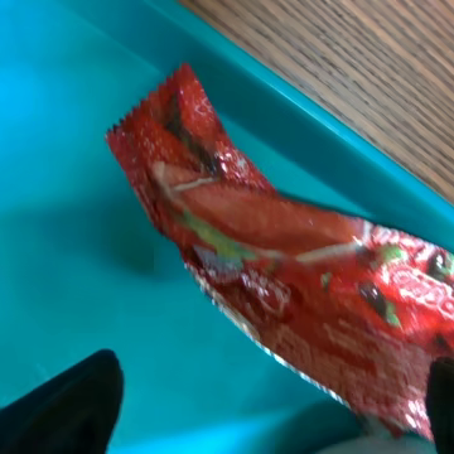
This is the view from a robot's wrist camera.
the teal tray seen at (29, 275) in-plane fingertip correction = Left 6.9 cm, up 0.9 cm
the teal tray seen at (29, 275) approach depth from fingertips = 2.7 cm
